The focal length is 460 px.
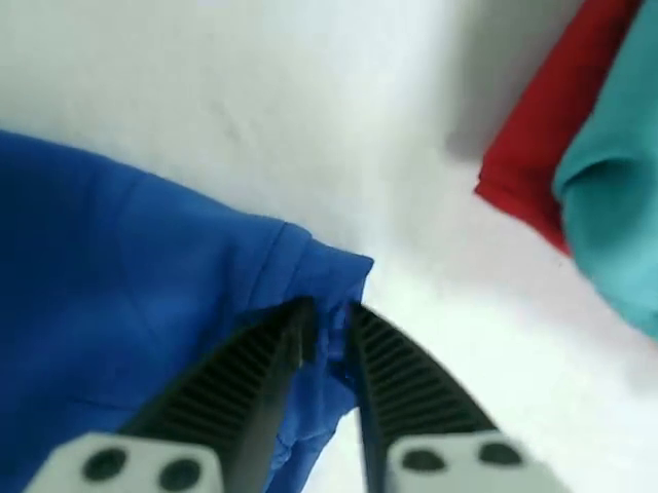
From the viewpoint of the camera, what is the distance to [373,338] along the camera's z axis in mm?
110

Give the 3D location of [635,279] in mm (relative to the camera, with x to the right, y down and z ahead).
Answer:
(51, 6, 80)

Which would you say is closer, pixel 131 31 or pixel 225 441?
pixel 225 441

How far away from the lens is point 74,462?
0.228 feet

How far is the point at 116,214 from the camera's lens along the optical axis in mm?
122

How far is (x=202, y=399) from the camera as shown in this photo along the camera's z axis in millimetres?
91

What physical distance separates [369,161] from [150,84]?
0.189 ft

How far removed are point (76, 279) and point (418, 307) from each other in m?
0.096

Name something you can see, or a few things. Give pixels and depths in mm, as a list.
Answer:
- blue shirt (124,278): 127 mm

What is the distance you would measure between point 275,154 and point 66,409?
0.101 meters

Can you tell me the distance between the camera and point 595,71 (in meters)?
0.097

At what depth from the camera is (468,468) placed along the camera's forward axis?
71 mm

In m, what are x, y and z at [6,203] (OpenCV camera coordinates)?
(-0.086, -0.011, 0.120)

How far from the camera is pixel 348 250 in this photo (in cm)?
12.9

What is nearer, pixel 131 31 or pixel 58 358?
pixel 131 31

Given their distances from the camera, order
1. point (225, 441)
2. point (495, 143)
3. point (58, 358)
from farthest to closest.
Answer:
1. point (58, 358)
2. point (495, 143)
3. point (225, 441)

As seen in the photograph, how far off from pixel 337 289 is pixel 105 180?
66 mm

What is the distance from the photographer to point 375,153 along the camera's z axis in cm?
12.0
